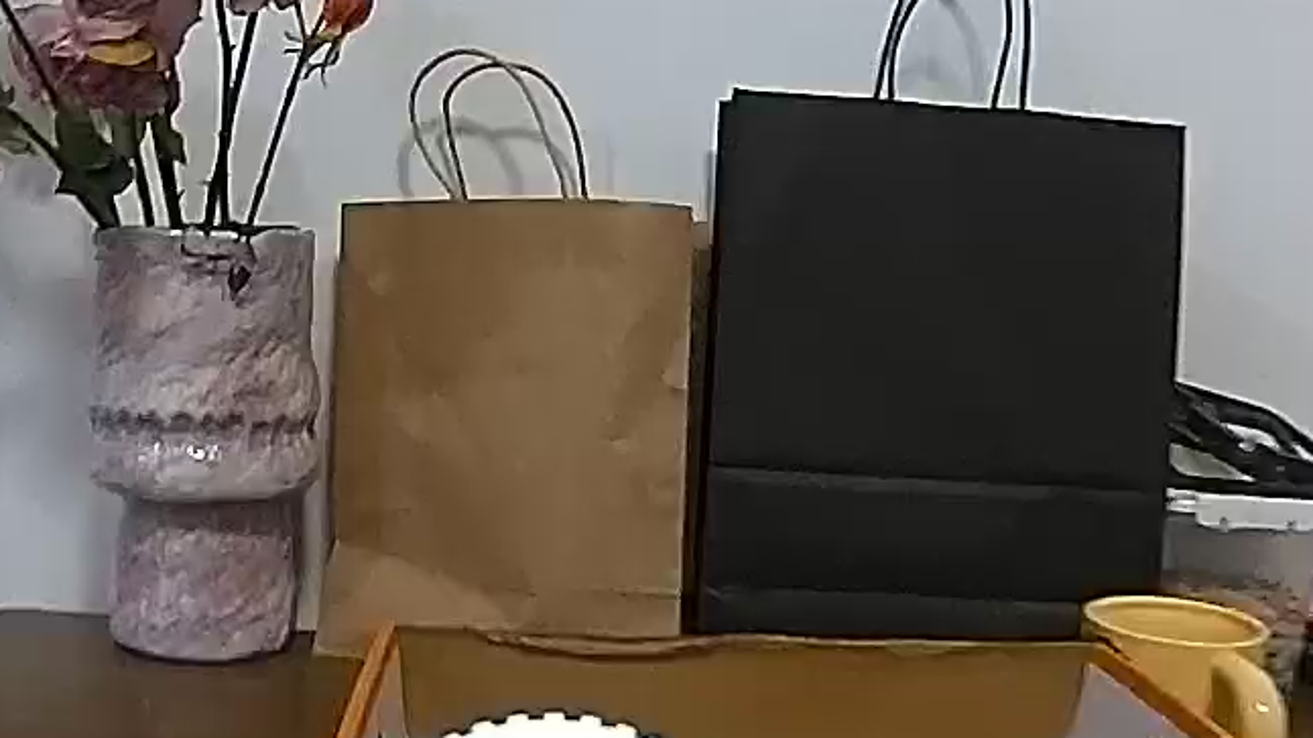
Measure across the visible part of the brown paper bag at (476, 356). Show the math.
Physical size ≈ 20.8 cm
Opposite edges: (334, 350), (690, 366)
Apparent size = √((690 - 334)² + (366 - 350)²) = 356 px
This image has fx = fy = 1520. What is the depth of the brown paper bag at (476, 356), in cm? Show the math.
Distance from the camera = focal length · physical size / apparent size = 1520 · 20.8 / 356 = 88.8 cm
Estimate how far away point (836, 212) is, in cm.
78.6
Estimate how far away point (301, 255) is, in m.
0.834
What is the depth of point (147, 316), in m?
0.798
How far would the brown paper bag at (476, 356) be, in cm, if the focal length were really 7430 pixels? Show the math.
Distance from the camera = focal length · physical size / apparent size = 7430 · 20.8 / 356 = 434.1 cm
